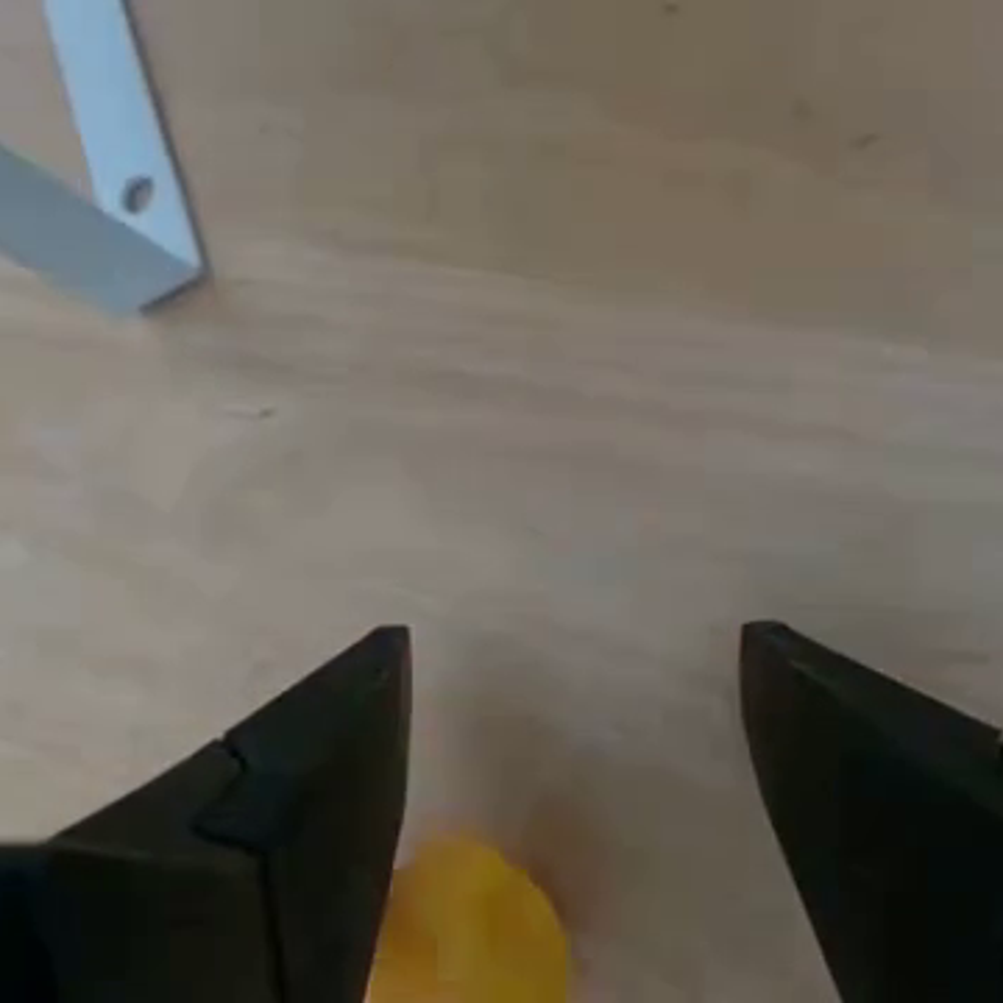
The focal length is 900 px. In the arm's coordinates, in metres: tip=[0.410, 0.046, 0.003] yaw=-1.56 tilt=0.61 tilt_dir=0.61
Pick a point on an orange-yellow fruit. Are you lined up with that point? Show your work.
Orange-yellow fruit: at (472, 945)
Going straight down, the gripper lands at: (590, 660)
Error right in the image ≈ -0.009 m
Error up in the image ≈ -0.031 m
Image right, in the arm's axes = (cos(yaw), sin(yaw)) = (cos(-1.56), sin(-1.56)) = (0.011, -1.000)
Image up, in the arm's axes = (-sin(yaw), cos(yaw)) = (1.000, 0.011)
Move = error right * image right + error up * image up = -0.009 * (0.011, -1.000) + (-0.031) * (1.000, 0.011) = (-0.031, 0.009) m
Target = tip + move = (0.410, 0.046) + (-0.031, 0.009) = (0.379, 0.055) m
Length of the move = sqrt((-0.031)^2 + 0.009^2) = 0.032 m
Lined up (within 0.02 m)? 0.032 >= 0.02, so no
